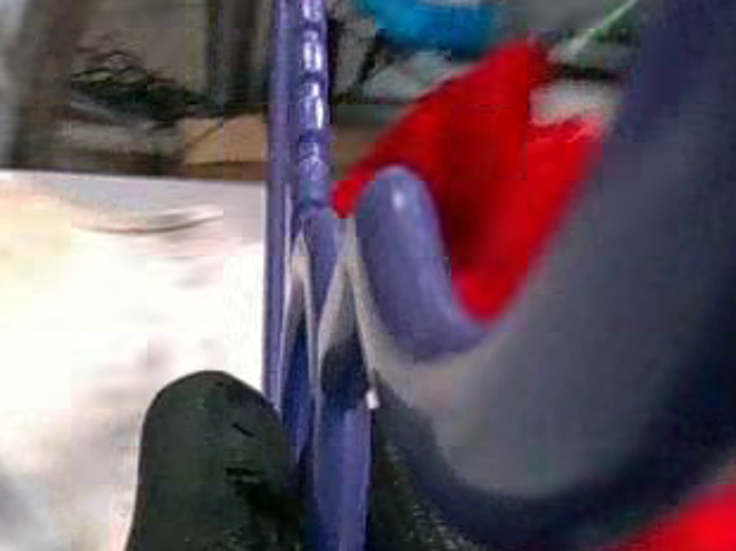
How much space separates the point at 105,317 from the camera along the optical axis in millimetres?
464

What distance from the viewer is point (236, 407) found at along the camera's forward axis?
0.269 ft

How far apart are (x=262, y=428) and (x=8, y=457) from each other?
0.987ft

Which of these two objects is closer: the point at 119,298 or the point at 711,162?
the point at 711,162

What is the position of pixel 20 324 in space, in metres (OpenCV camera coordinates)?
(-0.165, 0.023, 0.443)

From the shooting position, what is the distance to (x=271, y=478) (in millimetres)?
73

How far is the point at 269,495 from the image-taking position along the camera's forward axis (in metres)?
0.071

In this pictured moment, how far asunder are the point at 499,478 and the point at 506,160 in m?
0.365

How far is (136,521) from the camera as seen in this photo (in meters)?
0.070

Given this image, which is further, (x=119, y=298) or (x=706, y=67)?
(x=119, y=298)

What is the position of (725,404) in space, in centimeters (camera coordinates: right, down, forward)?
(1.7, 0.6, 4.8)

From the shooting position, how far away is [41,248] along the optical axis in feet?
1.694

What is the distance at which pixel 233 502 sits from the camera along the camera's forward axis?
0.068 metres

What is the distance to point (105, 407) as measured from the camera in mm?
374

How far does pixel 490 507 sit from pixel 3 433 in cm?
33.9

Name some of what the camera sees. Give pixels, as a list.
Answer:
- purple hanger (300, 155)
